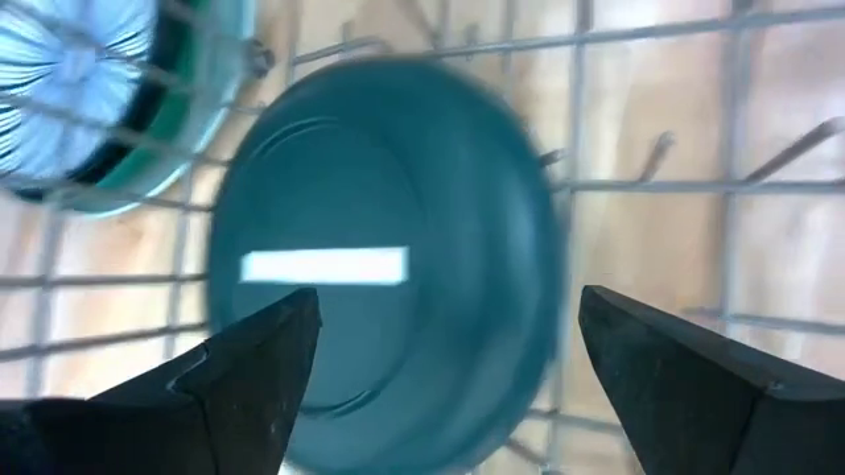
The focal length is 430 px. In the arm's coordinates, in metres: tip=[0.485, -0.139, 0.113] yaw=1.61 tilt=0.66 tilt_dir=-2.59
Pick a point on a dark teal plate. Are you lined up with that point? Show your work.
Dark teal plate: at (386, 160)
Spot straight below the gripper: (488, 310)
Offset right in the image ≈ -0.038 m
Offset up in the image ≈ 0.056 m
Image right, in the arm's axes = (cos(yaw), sin(yaw)) = (cos(1.61), sin(1.61)) = (-0.039, 0.999)
Image up, in the arm's axes = (-sin(yaw), cos(yaw)) = (-0.999, -0.039)
Move = offset right × image right + offset up × image up = -0.038 × (-0.039, 0.999) + 0.056 × (-0.999, -0.039) = (-0.054, -0.040) m
New position = tip + move = (0.485, -0.139) + (-0.054, -0.040) = (0.431, -0.179) m
Length of the move = √((-0.054)² + (-0.040)²) = 0.067 m
Lined up (within 0.02 m)? 0.067 ≥ 0.02, so no
